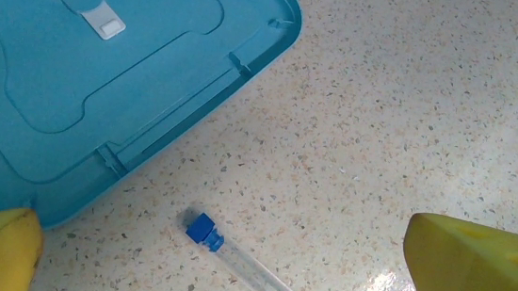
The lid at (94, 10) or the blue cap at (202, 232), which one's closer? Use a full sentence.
Comparing the blue cap at (202, 232) and the lid at (94, 10), the smaller distance from the camera belongs to the blue cap.
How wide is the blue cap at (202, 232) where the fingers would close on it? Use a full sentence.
The blue cap at (202, 232) measures 1.3 cm across.
